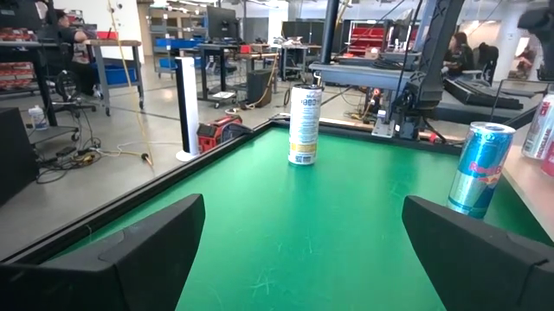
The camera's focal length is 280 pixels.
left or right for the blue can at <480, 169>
right

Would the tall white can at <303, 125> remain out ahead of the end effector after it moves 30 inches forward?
nope

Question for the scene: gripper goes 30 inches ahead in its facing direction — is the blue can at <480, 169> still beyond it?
nope

